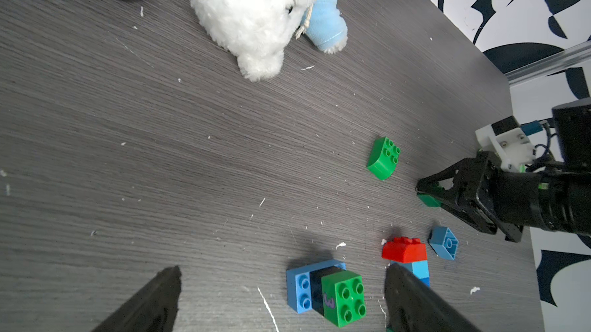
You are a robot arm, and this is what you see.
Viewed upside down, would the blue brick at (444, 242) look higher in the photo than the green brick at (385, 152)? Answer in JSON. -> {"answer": "yes"}
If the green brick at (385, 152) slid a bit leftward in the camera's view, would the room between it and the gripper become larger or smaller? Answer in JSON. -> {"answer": "smaller"}
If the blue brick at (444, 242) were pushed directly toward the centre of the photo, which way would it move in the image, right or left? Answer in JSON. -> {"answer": "left"}
